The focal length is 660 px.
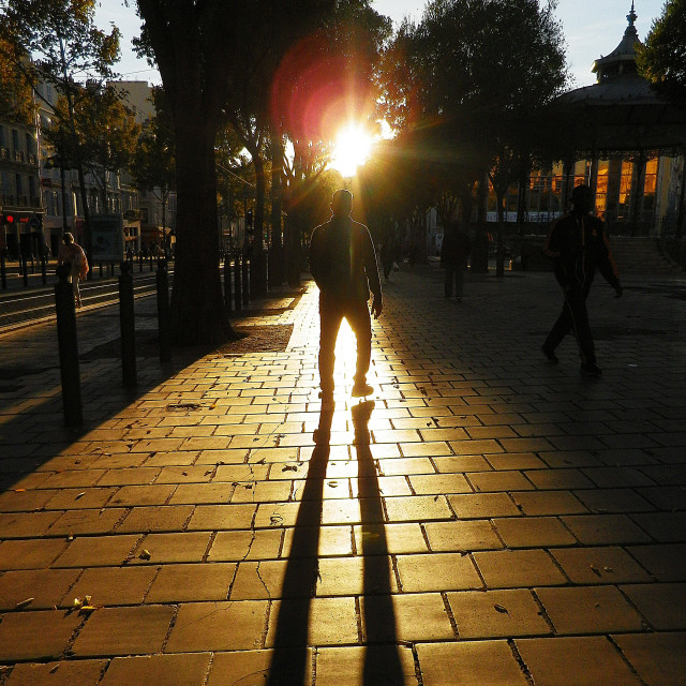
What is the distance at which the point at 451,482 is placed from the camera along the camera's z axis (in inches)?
142

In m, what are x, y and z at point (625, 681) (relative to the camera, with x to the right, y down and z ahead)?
(0.84, 1.01, 1.98)

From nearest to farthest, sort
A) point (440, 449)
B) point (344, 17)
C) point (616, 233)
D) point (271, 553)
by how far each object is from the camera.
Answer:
point (271, 553) → point (440, 449) → point (344, 17) → point (616, 233)

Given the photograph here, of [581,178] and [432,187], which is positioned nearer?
[432,187]

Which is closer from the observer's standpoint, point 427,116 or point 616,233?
point 427,116

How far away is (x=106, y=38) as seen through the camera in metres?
30.3

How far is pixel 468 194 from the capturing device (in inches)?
1086

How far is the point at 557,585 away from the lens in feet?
8.30

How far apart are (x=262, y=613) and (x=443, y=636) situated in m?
0.64

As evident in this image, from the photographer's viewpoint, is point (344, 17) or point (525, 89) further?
point (525, 89)

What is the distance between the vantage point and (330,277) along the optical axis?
17.6ft

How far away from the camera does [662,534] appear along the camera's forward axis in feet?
9.70

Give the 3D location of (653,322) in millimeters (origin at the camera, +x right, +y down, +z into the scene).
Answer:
(5113, -344, 10953)

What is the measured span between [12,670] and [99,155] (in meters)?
41.0

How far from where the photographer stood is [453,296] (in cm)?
1706

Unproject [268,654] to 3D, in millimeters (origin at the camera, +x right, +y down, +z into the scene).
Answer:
(-238, 996, 2127)

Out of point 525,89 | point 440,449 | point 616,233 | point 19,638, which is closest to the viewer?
point 19,638

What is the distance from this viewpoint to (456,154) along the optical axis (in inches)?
1030

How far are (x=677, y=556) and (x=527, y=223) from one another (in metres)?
39.9

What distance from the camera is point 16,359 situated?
825 cm

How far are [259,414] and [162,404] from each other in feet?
3.12

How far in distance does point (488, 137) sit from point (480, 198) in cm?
721

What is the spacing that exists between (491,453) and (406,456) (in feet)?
1.75
